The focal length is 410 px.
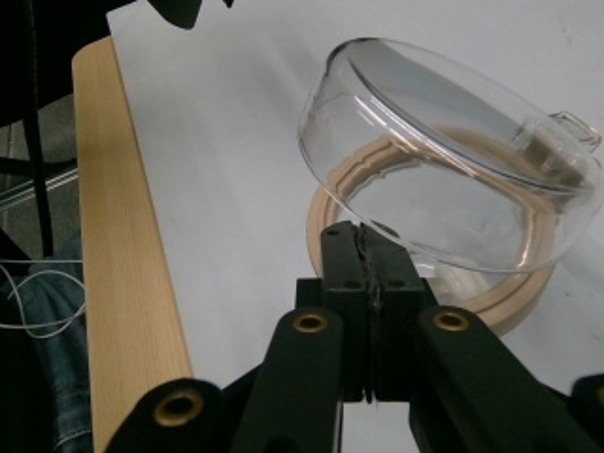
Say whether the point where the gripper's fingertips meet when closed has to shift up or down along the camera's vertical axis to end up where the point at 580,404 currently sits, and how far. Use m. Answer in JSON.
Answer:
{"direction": "down", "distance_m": 0.018}

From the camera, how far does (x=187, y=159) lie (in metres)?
0.310

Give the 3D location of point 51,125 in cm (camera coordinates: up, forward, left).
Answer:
(37.4, 155.7, 92.5)

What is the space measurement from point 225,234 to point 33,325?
213 mm

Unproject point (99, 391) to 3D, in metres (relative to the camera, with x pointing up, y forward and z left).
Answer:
(-0.091, 0.229, 0.111)

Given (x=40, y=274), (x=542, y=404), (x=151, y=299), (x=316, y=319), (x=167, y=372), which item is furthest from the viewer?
(x=40, y=274)

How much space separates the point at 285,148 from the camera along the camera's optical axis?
0.963ft

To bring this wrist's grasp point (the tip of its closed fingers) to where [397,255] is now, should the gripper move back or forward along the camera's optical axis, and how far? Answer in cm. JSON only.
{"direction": "back", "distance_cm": 2.3}

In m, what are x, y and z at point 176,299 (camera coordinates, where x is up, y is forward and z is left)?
(-0.043, 0.247, 0.074)

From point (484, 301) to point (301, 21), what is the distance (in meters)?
0.317

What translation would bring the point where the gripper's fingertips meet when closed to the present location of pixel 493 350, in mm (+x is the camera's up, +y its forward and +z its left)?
(-13, -51, -15)

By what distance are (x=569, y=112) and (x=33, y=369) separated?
0.424 metres

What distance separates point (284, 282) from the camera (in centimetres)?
23.6

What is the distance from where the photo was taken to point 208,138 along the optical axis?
31.7 cm

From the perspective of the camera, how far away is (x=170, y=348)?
0.232 meters

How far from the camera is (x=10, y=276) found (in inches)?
15.04

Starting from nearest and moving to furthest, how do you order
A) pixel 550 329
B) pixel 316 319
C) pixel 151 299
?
1. pixel 316 319
2. pixel 550 329
3. pixel 151 299

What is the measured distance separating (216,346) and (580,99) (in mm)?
272

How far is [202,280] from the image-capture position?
0.250 metres

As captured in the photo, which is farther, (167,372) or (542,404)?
(167,372)

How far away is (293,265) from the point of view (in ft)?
0.788

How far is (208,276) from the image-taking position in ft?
0.821

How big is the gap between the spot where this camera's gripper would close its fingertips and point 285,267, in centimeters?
13.3

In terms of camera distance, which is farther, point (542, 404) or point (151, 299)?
point (151, 299)

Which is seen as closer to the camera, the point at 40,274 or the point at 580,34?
the point at 580,34

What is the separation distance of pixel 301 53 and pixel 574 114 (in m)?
0.213

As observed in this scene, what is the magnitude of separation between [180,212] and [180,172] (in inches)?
1.46
